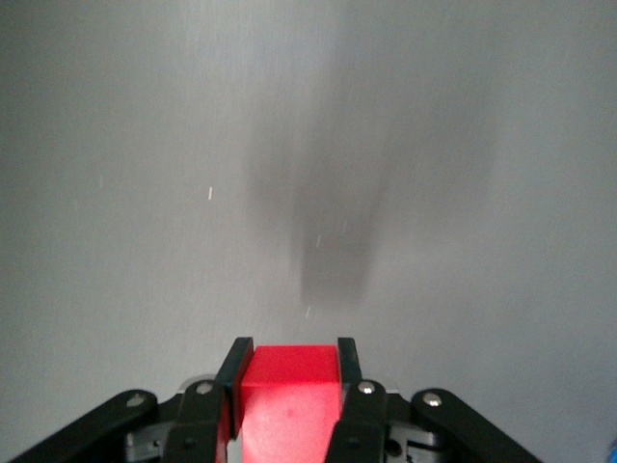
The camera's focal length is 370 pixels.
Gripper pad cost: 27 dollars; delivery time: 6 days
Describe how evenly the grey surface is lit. The lighting is uneven, with a brighter patch near the top, a dark shadow near the middle and darker corners.
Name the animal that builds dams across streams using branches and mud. The beaver
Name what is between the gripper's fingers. A red block
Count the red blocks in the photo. There is one red block.
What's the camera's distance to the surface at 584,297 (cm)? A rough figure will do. 23
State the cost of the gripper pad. The gripper pad costs 27 dollars.
